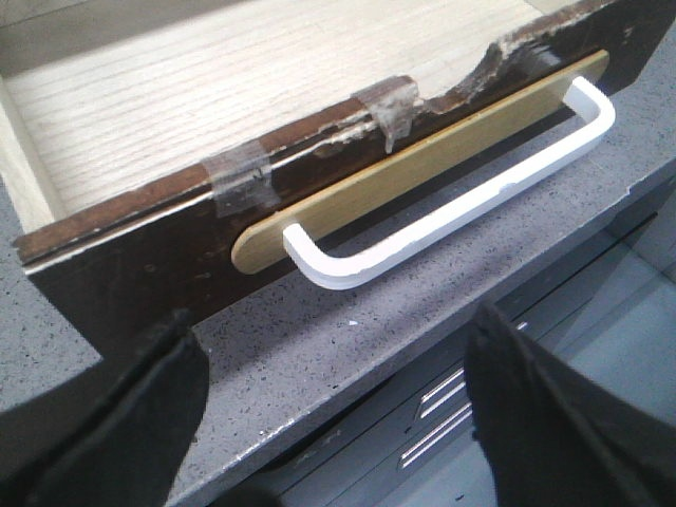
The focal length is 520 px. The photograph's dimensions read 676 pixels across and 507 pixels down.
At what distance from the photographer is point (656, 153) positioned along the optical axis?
411 mm

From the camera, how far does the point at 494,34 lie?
1.012 ft

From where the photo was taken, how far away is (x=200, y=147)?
0.255 m

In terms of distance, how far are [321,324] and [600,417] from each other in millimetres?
261

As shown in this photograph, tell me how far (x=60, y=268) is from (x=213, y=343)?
0.186m

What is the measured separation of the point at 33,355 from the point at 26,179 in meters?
0.185

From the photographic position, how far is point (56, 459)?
0.065 meters

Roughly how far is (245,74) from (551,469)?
254 mm

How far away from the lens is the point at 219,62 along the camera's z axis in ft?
0.955

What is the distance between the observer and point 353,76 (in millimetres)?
283

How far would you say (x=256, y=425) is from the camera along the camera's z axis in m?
0.292

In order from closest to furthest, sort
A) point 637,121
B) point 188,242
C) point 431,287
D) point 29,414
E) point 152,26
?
point 29,414 < point 188,242 < point 152,26 < point 431,287 < point 637,121

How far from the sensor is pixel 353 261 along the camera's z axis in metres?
0.182

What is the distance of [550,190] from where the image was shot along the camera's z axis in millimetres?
392

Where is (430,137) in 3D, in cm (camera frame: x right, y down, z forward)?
(3.6, -3.6, 20.2)

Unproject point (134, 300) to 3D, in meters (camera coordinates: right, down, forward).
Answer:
(-0.068, 0.023, 0.172)

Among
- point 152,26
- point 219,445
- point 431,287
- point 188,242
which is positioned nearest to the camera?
point 188,242

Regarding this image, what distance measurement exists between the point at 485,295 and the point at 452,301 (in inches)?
1.02

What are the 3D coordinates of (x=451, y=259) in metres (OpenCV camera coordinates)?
(0.078, 0.020, 0.357)

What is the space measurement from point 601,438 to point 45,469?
71 mm

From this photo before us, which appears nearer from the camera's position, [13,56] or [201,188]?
[201,188]

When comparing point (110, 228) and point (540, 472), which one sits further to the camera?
point (110, 228)

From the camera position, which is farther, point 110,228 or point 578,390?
point 110,228
